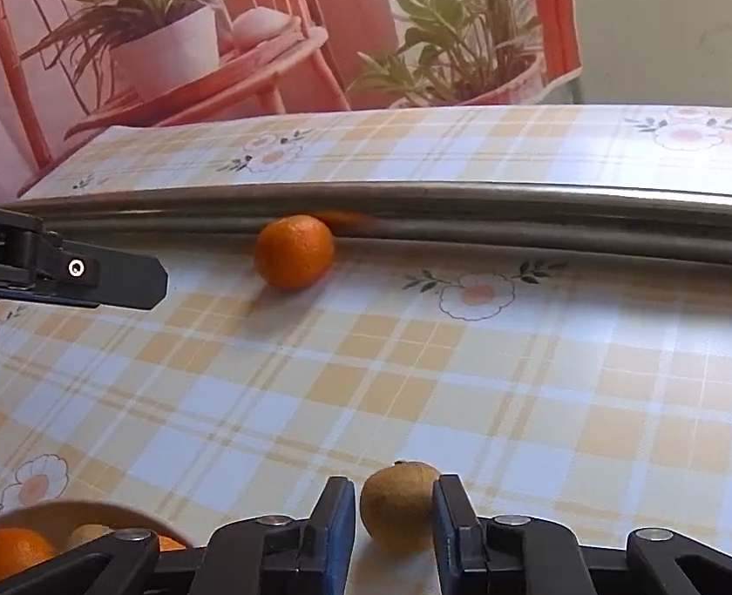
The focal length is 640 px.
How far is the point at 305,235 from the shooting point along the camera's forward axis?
0.947 ft

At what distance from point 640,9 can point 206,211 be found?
110.0cm

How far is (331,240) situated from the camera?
295 mm

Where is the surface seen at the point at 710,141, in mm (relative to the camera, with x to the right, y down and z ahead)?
(182, -86, 306)

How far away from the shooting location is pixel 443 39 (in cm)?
95.6

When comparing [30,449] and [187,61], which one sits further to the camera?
[187,61]

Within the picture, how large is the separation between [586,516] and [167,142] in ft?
1.609

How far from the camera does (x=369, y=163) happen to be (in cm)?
38.6

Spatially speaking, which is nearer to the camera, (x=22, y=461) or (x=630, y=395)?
(x=630, y=395)

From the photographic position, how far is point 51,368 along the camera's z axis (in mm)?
318

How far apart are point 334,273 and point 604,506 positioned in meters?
0.172

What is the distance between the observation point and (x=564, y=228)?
253mm

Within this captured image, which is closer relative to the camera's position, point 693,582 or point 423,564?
point 693,582

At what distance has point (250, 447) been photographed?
0.234 m

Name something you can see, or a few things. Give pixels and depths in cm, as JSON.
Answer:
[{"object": "steel pole", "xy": [685, 231], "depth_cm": 22.7}, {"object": "brown kiwi-like fruit", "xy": [399, 507], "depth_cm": 16.1}]

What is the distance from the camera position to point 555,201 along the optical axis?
0.828 feet

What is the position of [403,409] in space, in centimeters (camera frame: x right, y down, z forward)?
(1.3, 3.9, 22.7)

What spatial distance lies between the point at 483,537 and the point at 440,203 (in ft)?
0.651
